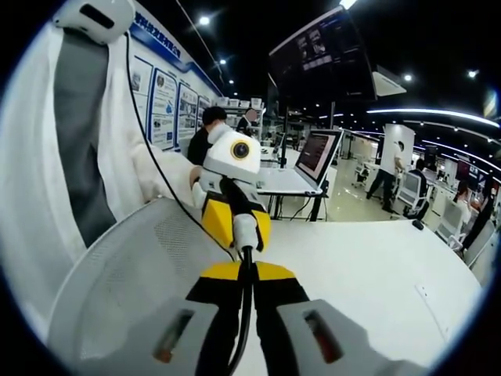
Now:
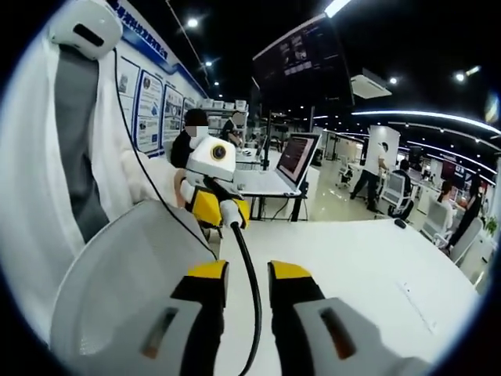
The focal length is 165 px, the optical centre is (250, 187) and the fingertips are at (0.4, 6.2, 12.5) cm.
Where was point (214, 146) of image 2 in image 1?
[235, 143]
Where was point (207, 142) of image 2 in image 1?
[227, 138]
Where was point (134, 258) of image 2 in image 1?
[144, 259]
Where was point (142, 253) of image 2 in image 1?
[153, 254]
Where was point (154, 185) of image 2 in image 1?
[168, 182]
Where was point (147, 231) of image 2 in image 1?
[159, 231]
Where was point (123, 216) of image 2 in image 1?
[132, 215]
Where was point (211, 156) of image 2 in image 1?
[232, 154]
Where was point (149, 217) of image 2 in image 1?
[161, 216]
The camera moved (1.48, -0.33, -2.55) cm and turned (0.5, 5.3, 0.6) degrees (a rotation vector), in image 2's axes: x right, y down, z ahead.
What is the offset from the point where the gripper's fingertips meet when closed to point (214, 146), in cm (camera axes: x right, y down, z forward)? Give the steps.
In image 1: (235, 143)
Lens distortion: small
Corrected for the turn = (235, 143) rotated by (-0.5, -5.3, -0.6) degrees = (219, 144)
Shift in x = 219 - 214 = 5 px, too small to triangulate
Estimated depth ≈ 25.7 cm
Right of the camera ≈ -5.9 cm
Down from the camera ≈ -6.7 cm
From the fingertips = (right, down, depth) - fingertips = (-5.9, -6.7, 25.7) - (0.4, 6.2, 12.5) = (-6.3, -12.9, 13.2) cm
If I closed now, would that point be between the fingertips? no
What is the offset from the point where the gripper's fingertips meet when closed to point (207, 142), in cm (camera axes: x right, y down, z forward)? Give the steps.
In image 1: (227, 138)
Lens distortion: small
Corrected for the turn = (227, 138) rotated by (-0.5, -5.3, -0.6) degrees = (211, 139)
Shift in x = 211 - 207 = 4 px, too small to triangulate
Estimated depth ≈ 25.5 cm
Right of the camera ≈ -7.1 cm
Down from the camera ≈ -7.3 cm
From the fingertips = (right, down, depth) - fingertips = (-7.1, -7.3, 25.5) - (0.4, 6.2, 12.5) = (-7.5, -13.5, 13.0) cm
If I closed now, would that point be between the fingertips? no
